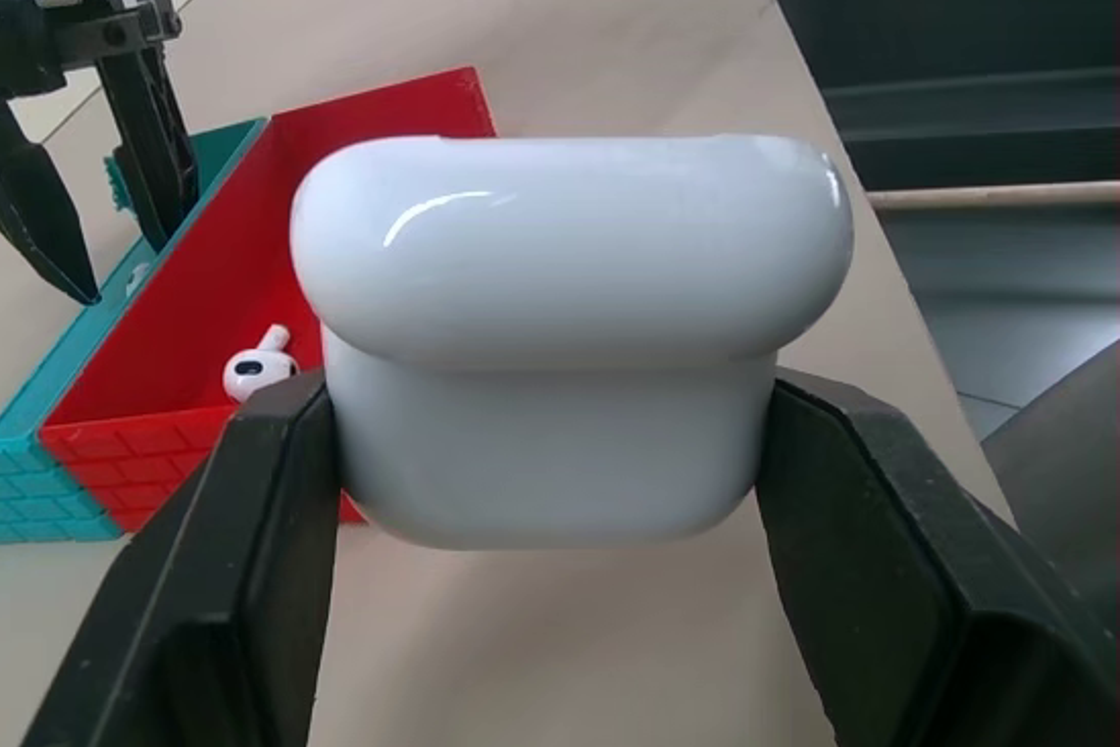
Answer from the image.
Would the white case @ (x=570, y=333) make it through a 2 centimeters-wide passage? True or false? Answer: false
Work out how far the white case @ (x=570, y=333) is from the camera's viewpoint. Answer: 7.3 centimeters
